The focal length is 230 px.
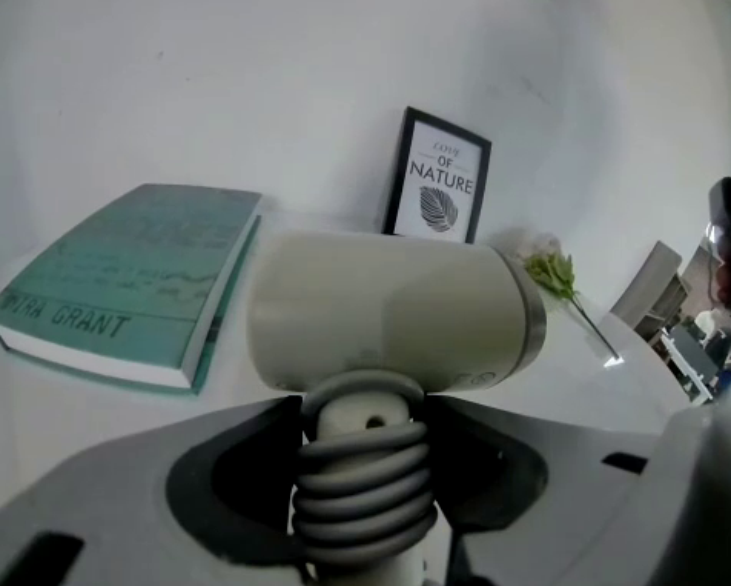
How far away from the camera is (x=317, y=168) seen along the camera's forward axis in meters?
0.319

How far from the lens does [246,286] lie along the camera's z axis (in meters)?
0.189

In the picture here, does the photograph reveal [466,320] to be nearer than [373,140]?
Yes

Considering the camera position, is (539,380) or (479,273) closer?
(479,273)

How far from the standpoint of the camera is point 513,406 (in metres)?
0.158

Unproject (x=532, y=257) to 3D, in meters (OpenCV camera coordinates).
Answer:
(0.333, -0.068, 0.405)

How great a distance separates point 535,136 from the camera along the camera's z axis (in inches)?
12.55

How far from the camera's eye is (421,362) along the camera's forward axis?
89mm

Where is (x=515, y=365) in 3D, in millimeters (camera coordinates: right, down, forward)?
(69, 34, 94)

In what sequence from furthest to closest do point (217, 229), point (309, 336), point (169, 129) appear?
1. point (169, 129)
2. point (217, 229)
3. point (309, 336)

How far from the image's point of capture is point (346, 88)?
254 millimetres

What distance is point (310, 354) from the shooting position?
0.084 metres

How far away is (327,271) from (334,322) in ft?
0.064

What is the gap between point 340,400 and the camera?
0.281 ft

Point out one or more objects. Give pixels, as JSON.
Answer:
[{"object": "coiled cord", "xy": [360, 486]}]

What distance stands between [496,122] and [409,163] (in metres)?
0.189

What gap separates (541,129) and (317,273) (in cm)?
50.4
